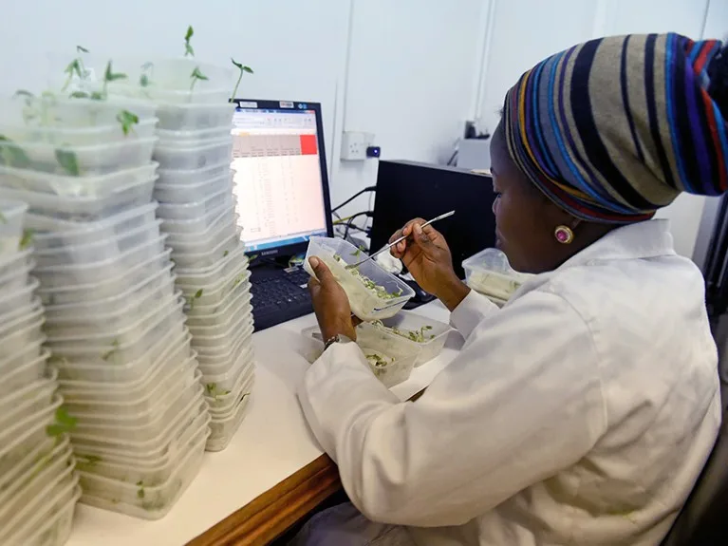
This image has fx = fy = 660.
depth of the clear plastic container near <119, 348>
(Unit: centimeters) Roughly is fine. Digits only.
65
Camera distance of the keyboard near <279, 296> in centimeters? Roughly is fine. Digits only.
114
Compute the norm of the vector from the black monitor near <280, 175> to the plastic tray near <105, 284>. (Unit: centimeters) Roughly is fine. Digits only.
67
